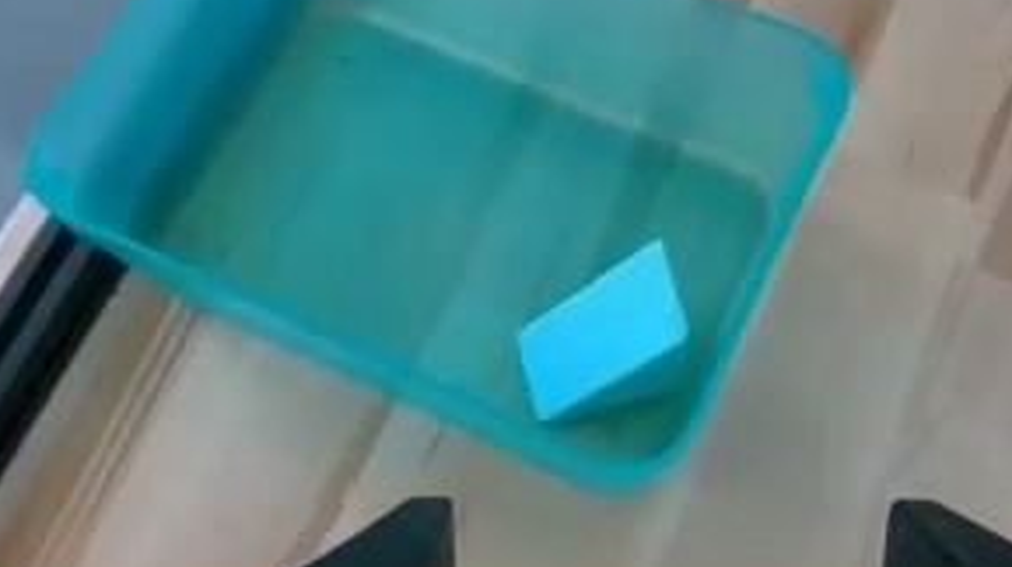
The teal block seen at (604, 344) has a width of 3cm.
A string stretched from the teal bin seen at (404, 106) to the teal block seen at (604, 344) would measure 11cm.
